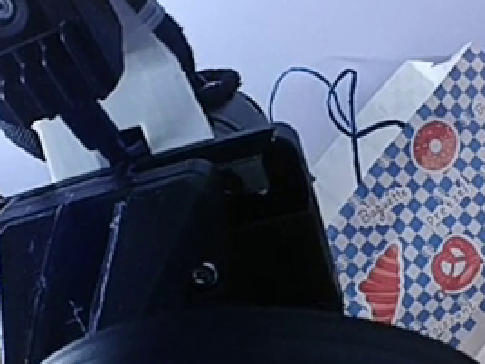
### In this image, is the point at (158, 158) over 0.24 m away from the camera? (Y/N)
N

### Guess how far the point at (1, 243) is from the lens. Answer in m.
0.151 m

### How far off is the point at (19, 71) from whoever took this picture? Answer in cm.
14.0 cm

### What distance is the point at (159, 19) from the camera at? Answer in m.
0.163 m

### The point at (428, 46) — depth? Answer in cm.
67.9 cm

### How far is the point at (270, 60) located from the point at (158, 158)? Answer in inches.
22.1 in

